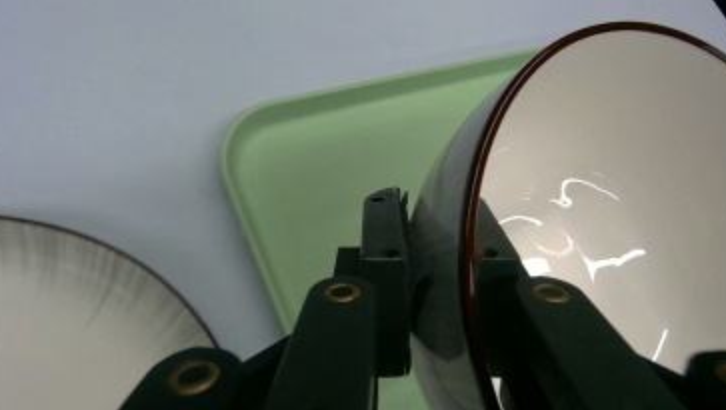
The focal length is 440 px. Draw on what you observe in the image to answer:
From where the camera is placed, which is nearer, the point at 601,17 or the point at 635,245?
the point at 635,245

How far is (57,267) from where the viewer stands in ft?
0.70

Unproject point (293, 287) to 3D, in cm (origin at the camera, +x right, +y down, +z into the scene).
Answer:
(-4.1, 4.8, 25.7)

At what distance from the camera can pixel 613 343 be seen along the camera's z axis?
5.9 cm

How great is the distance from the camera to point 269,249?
0.855 ft

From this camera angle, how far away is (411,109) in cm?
32.0

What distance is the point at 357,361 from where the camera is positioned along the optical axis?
58 mm

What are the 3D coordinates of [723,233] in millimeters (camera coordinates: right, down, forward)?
(142, 11, 165)

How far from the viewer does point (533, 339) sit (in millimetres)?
64

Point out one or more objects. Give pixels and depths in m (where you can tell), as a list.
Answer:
- cream plate (43, 325): 0.211 m
- bowl (637, 235): 0.175 m
- green tray (305, 165)

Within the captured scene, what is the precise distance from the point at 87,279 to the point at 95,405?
0.06 meters

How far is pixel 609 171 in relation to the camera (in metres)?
0.17

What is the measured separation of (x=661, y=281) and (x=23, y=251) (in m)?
0.29

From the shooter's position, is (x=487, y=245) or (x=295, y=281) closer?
(x=487, y=245)

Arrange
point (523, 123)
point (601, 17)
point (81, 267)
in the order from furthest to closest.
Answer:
1. point (601, 17)
2. point (81, 267)
3. point (523, 123)

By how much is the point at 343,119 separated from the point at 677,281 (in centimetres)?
21.3

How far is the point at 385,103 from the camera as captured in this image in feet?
1.03
